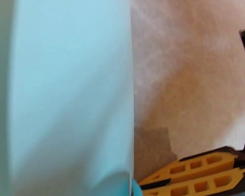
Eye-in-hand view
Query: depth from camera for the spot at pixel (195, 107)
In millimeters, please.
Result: Around 187 mm.
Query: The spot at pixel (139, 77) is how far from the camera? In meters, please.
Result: I'd estimate 0.148 m.
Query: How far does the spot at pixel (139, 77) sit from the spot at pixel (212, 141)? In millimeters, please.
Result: Close to 102 mm.
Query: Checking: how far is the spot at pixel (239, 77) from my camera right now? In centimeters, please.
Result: That's 25.0 cm.
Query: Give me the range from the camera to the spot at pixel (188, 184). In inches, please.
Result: Close to 4.9 in.
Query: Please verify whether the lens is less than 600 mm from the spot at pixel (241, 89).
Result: yep
